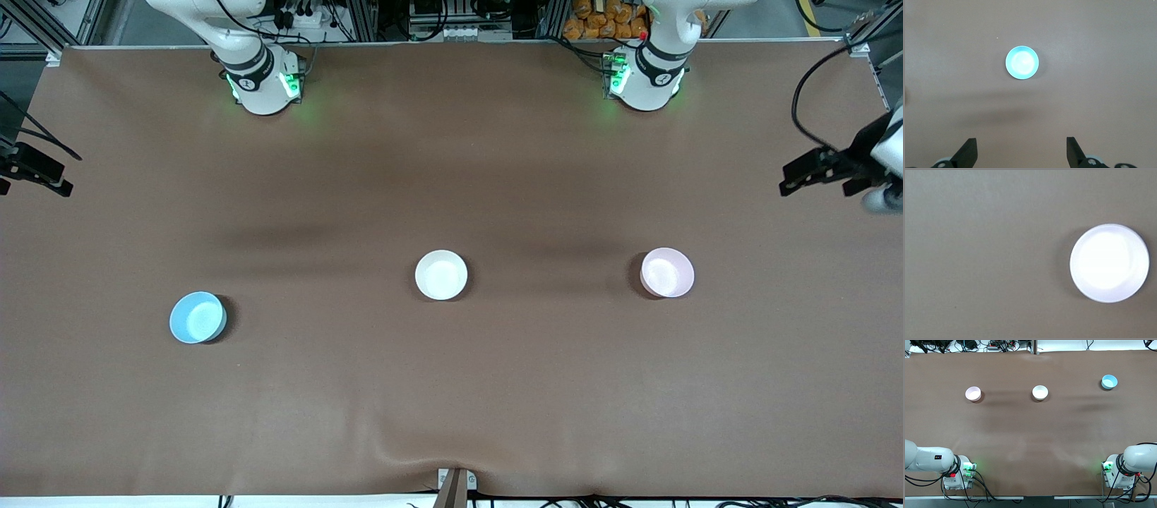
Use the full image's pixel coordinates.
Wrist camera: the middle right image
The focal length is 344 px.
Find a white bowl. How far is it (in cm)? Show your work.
Location: (1110, 263)
Edges: (1069, 263), (1150, 263)
Size in the image = 1150 - 1069 = 81 px
Actual size: about 12.8 cm
Depth = focal length * actual size / size in the image = 344 * 12.8 / 81 = 54.4 cm
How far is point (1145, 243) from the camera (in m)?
0.56
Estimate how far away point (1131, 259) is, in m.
0.56
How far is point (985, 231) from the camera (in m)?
0.56
